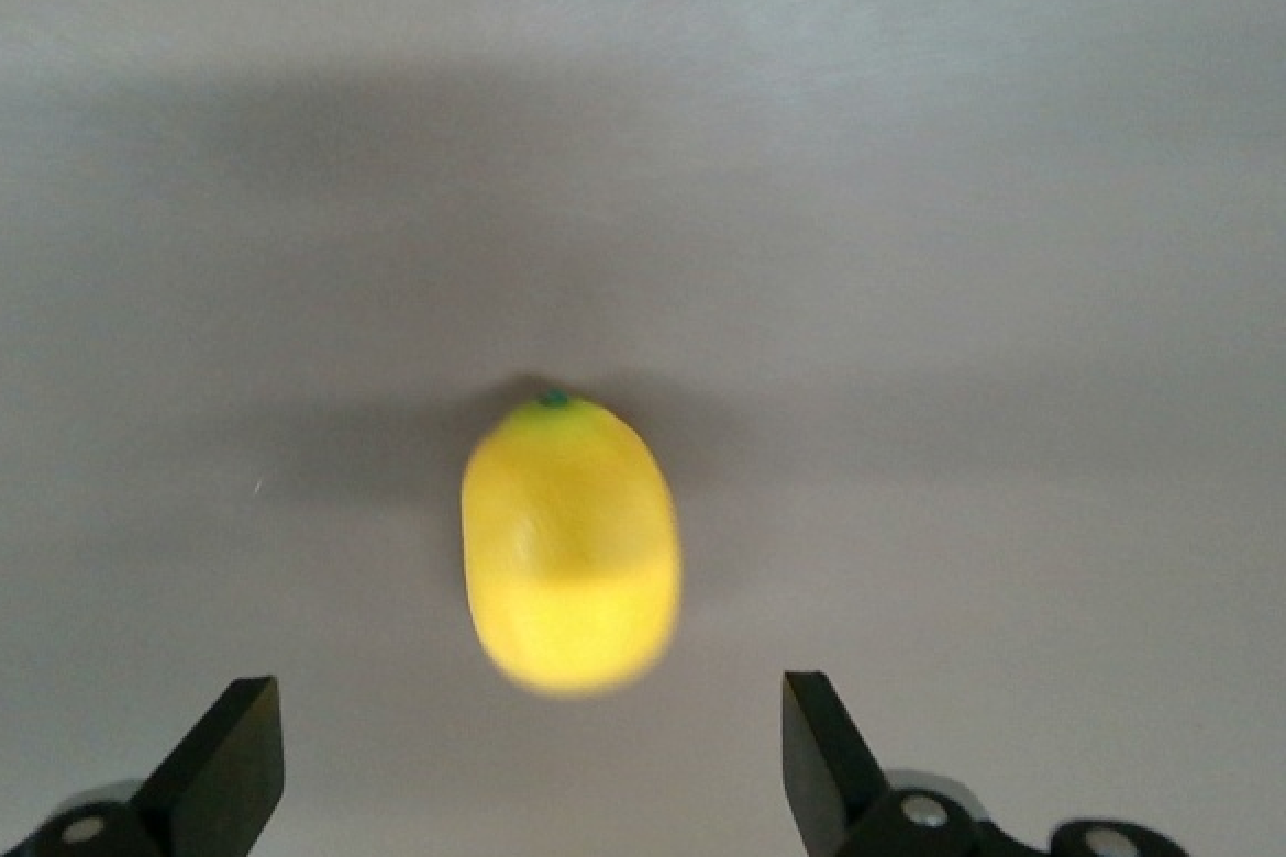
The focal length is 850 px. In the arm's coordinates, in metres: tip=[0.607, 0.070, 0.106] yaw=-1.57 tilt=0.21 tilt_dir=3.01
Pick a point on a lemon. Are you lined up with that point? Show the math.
Lemon: at (566, 497)
Going straight down, the gripper lands at: (549, 536)
Error right in the image ~ 0.004 m
Error up in the image ~ 0.009 m
Image right, in the arm's axes = (cos(yaw), sin(yaw)) = (cos(-1.57), sin(-1.57)) = (0.001, -1.000)
Image up, in the arm's axes = (-sin(yaw), cos(yaw)) = (1.000, 0.001)
Move = error right * image right + error up * image up = 0.004 * (0.001, -1.000) + 0.009 * (1.000, 0.001) = (0.009, -0.004) m
Target = tip + move = (0.607, 0.070) + (0.009, -0.004) = (0.616, 0.066) m
Distance to move = sqrt(0.009**2 + (-0.004)**2) = 0.010 m
Lined up (within 0.02 m)? 0.010 < 0.02, so yes
